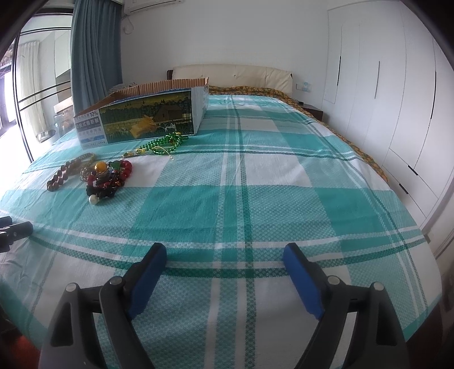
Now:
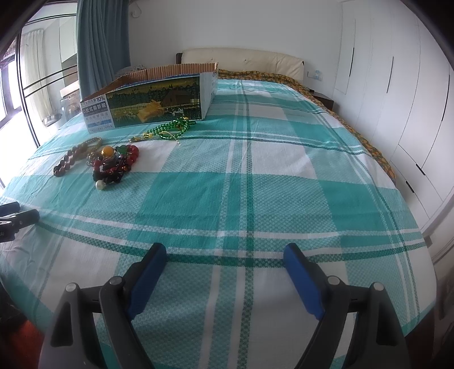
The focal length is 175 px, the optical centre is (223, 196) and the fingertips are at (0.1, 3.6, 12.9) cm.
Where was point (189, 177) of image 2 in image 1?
[183, 191]
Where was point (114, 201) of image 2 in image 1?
[108, 216]
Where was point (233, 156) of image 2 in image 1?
[227, 169]
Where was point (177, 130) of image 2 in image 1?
[169, 145]
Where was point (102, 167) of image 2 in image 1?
[95, 182]
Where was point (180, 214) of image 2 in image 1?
[176, 227]
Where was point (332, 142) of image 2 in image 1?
[324, 150]
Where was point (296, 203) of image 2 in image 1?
[293, 211]
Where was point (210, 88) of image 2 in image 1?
[202, 103]
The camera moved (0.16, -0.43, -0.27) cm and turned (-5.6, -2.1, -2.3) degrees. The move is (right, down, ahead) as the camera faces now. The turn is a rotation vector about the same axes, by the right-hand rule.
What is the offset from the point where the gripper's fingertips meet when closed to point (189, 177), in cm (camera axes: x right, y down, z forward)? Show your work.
In image 1: (183, 191)
Lens distortion: small
Corrected for the turn = (183, 191) rotated by (5.6, 2.1, 2.3) degrees = (190, 172)
Parallax in y = 172 - 177 = -5 px, too small to triangulate
Estimated depth ≈ 17.4 cm
Right of the camera = (x - centre x) · depth / focal length = (189 - 223) · 17.4 / 175 = -3.4 cm
Down from the camera = (y - centre y) · depth / focal length = (177 - 196) · 17.4 / 175 = -1.9 cm
Offset = (right, down, depth) - fingertips = (-3.4, -1.9, 17.4) - (0.1, 3.6, 12.9) = (-3.5, -5.5, 4.5) cm
If I closed now, would that point be between the fingertips? no
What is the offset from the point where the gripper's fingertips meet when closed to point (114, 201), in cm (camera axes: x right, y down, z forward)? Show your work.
In image 1: (108, 216)
Lens distortion: too large to triangulate
Estimated depth ≈ 15.0 cm
Right of the camera ≈ -10.9 cm
Down from the camera ≈ 0.5 cm
Offset = (right, down, depth) - fingertips = (-10.9, 0.5, 15.0) - (0.1, 3.6, 12.9) = (-11.0, -3.1, 2.1) cm
If I closed now, would that point be between the fingertips? no
